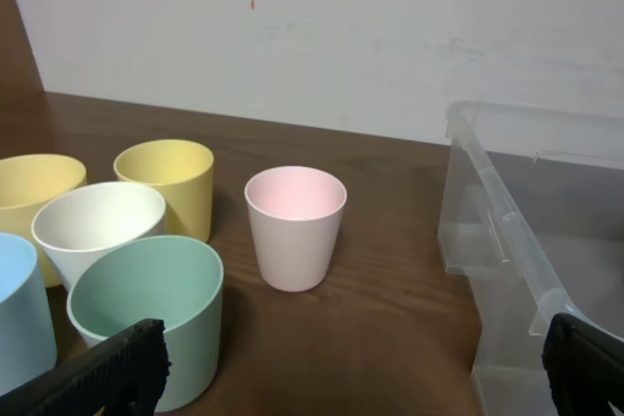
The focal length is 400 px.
Turned a quarter turn clockwise, would the green cup at column 154, row 279 sit above the yellow cup at column 5, row 189 in the picture?
a: no
b: yes
a
If objects were handed over in order from the top of the image to the bottom, which of the white cup at column 108, row 214 or the green cup at column 154, row 279 would be handed over last?
a: the green cup
b: the white cup
a
To line the yellow cup at column 5, row 189 up vertically with the white cup at column 108, row 214 in the picture, must the yellow cup at column 5, row 189 slide to the right?
a: no
b: yes
b
If the pink cup at column 294, row 195 and the green cup at column 154, row 279 swapped places, on which side of the green cup at column 154, row 279 would the pink cup at column 294, row 195 then be in the image, left or right?
a: left
b: right
a
From the viewpoint of someone facing the lens, which side is the pink cup at column 294, row 195 on when compared to the white cup at column 108, row 214, left or right?
a: right
b: left
b
